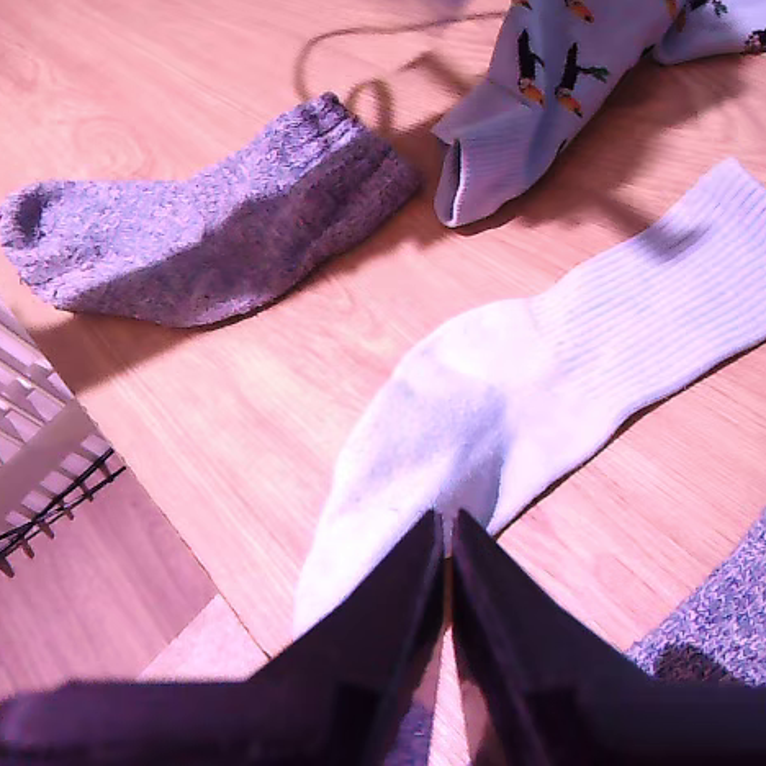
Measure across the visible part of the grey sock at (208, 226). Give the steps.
Actual span ≈ 20.5 cm
Edge pixels: (28, 283), (408, 165)
Span in pixels = sqrt((408 - 28)^2 + (283 - 165)^2) = 398 px
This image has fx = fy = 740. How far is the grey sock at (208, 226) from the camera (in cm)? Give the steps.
Distance from the camera = focal length * actual span / span in pixels = 740 * 20.5 / 398 = 38.1 cm
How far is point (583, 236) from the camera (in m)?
0.306
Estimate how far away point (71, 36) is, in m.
0.537
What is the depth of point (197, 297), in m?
0.345
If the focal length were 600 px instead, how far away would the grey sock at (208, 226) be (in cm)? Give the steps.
Distance from the camera = focal length * actual span / span in pixels = 600 * 20.5 / 398 = 30.9 cm
